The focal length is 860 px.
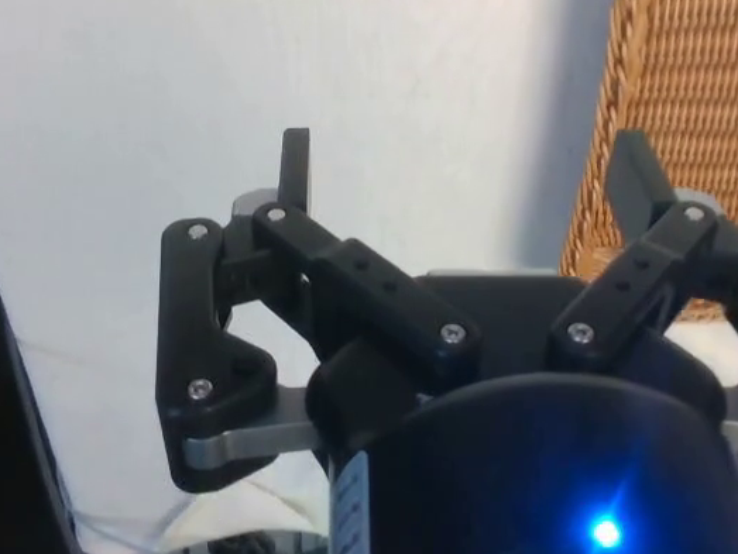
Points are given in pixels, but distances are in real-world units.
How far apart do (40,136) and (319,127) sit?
0.18 m

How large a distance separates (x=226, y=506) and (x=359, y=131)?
45.3 centimetres

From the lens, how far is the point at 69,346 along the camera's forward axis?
2.316 feet

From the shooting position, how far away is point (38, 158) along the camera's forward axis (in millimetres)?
579

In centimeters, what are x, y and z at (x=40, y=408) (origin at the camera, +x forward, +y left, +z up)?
(76.1, 29.1, -11.6)

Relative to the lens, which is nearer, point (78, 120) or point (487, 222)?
point (78, 120)

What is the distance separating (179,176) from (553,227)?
0.901 feet

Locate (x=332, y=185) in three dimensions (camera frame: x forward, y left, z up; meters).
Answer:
(0.602, 0.026, 0.065)

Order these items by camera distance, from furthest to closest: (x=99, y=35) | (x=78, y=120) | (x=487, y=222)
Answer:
(x=487, y=222) > (x=78, y=120) > (x=99, y=35)

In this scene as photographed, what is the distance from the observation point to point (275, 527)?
2.897ft

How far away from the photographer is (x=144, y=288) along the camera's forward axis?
2.184ft

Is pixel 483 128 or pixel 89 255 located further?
pixel 89 255

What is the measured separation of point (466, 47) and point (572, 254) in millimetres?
155

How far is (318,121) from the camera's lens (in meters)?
0.57

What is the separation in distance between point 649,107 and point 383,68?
17.3cm

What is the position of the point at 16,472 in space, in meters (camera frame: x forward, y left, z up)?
(1.181, 0.483, -0.269)

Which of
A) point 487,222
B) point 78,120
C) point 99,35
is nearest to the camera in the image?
point 99,35

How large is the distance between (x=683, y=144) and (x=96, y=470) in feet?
1.97

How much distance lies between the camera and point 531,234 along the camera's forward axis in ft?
2.11

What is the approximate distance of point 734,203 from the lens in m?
0.62

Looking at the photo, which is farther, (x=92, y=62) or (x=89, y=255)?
(x=89, y=255)

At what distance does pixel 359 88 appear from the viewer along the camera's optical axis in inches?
21.69

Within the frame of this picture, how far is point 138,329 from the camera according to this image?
2.282ft
